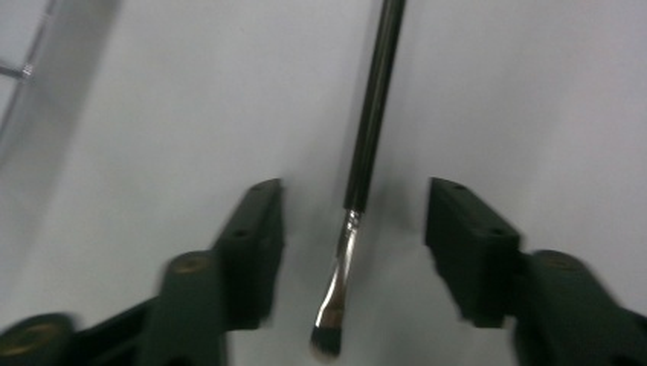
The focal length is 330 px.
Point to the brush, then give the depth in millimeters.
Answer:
(374, 115), 109 millimeters

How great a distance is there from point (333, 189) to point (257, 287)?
0.052 metres

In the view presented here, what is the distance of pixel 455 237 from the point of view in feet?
0.252

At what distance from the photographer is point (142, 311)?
6.1cm

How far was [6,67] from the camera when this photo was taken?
101 millimetres

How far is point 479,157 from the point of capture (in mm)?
113

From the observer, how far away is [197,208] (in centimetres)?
11.3

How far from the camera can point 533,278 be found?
0.062m

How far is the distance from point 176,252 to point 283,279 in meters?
0.038

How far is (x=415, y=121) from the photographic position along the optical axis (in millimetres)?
112

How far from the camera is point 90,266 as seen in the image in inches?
4.51

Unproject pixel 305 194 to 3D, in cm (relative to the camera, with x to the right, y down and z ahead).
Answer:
(-0.6, 0.4, 11.3)

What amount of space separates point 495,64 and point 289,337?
0.386 feet

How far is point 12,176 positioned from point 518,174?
0.567ft

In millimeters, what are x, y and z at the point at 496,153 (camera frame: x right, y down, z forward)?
(59, -10, 113)
